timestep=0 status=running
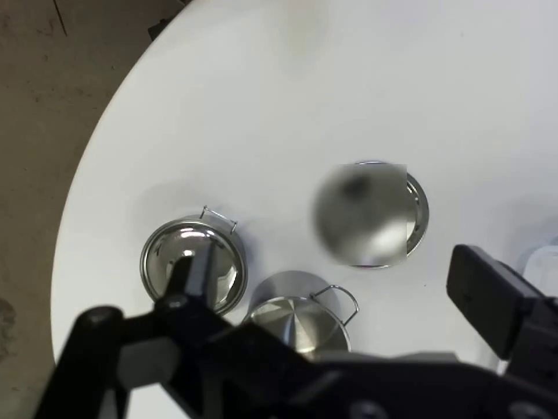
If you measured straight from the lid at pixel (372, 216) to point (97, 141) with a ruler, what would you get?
27.3 centimeters
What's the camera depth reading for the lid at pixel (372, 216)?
39.5 centimeters
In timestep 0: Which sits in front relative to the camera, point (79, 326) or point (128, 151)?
point (79, 326)
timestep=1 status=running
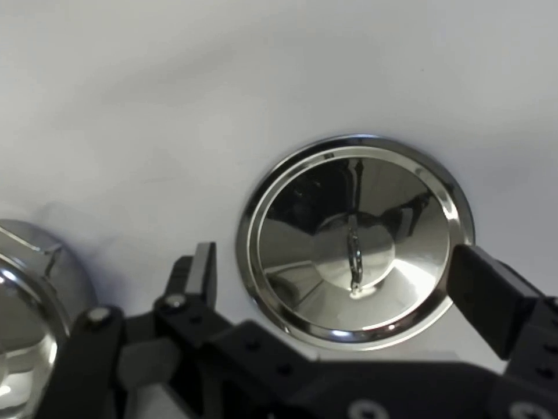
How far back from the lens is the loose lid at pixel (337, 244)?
18.9 centimeters
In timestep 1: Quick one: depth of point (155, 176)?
18.5 centimeters
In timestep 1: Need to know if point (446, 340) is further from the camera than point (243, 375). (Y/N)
Y
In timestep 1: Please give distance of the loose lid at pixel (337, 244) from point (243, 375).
11.1 centimeters
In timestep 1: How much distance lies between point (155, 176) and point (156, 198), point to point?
1.0 centimeters
